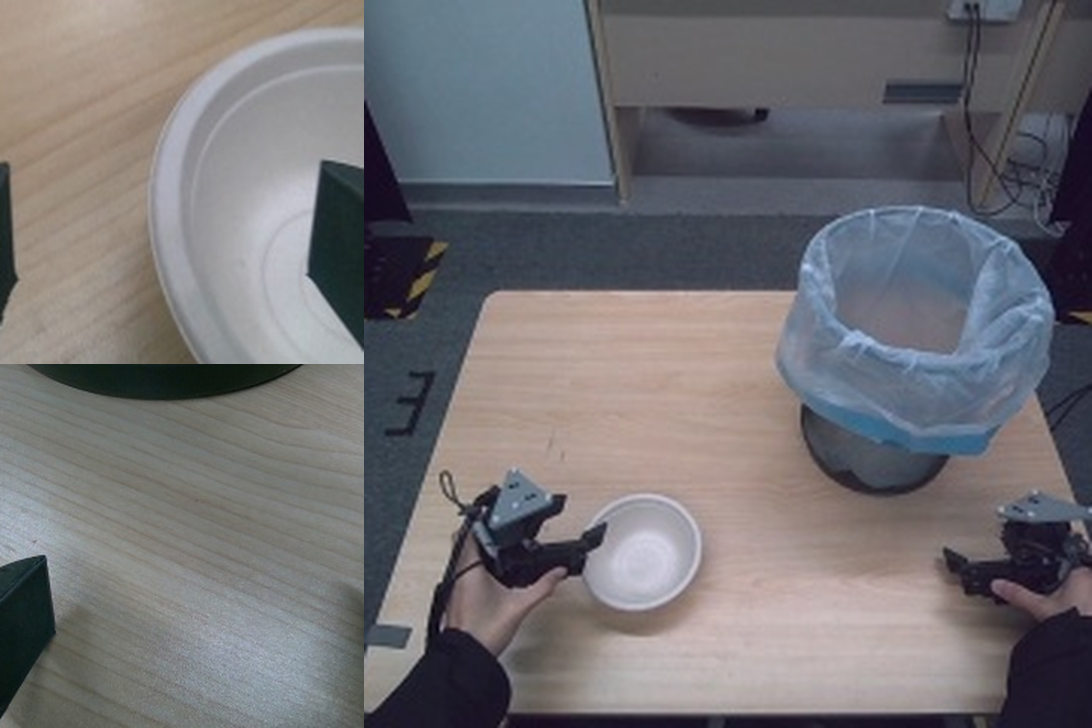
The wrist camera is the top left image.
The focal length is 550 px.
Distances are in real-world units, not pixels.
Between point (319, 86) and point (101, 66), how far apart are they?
0.277 ft

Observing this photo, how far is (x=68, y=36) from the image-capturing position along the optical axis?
0.219m

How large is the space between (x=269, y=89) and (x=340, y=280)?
82mm

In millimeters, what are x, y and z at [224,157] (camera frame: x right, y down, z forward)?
(12, -7, 161)

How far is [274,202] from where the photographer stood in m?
0.186

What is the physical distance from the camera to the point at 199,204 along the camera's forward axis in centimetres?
15.0

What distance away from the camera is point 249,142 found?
0.170 meters

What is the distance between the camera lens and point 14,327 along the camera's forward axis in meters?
0.152

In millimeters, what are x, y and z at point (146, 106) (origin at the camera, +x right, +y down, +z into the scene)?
(-14, -28, 205)

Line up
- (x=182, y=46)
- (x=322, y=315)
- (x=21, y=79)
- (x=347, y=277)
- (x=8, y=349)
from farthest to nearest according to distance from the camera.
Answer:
1. (x=182, y=46)
2. (x=21, y=79)
3. (x=322, y=315)
4. (x=8, y=349)
5. (x=347, y=277)

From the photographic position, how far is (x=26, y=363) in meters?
0.148

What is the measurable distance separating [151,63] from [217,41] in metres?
0.031

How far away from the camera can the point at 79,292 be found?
162 mm

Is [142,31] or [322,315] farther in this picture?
[142,31]

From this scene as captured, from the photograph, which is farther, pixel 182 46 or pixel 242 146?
pixel 182 46

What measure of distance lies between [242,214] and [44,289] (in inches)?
2.63

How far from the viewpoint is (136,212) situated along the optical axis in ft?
0.591

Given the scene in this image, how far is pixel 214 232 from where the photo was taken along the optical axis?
16.5 cm

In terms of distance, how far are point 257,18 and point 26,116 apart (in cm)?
11.1

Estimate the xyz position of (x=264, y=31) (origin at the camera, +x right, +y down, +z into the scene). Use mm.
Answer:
(35, -64, 238)

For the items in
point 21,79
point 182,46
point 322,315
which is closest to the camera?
point 322,315

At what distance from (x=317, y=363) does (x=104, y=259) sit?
0.224ft

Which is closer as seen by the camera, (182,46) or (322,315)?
(322,315)
